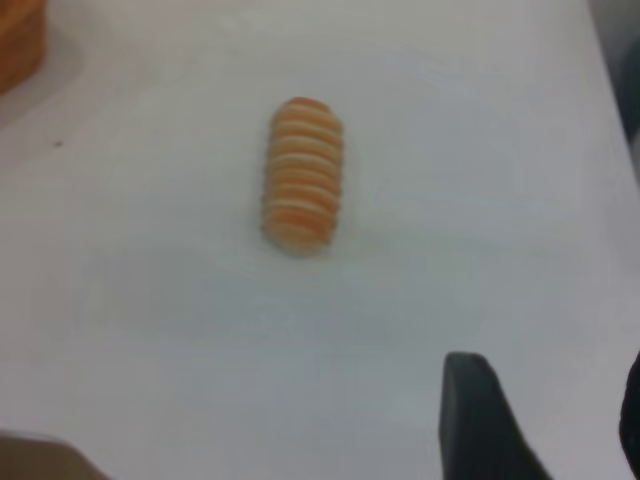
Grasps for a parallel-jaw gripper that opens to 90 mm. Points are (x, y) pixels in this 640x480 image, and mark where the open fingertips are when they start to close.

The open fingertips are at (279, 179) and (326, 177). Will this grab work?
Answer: No

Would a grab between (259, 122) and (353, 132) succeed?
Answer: No

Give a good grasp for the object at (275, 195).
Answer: [[252, 173], [352, 182]]

